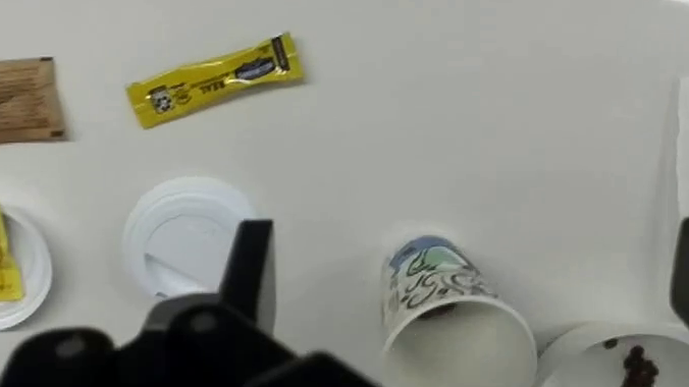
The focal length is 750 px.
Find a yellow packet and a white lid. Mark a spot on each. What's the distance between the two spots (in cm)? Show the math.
Yellow packet: at (199, 84), depth ~ 46.6 cm
White lid: at (191, 211), depth ~ 48.0 cm
Difference in the image plane ~ 8.1 cm
Depth difference = 48.0 - 46.6 = 1.4 cm
Straight-line distance = sqrt(difference in the image plane**2 + depth difference**2) = sqrt(8.1**2 + 1.4**2) = 8.2 cm
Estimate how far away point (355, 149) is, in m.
0.492
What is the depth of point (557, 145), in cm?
50.2
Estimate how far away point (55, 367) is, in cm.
10.3
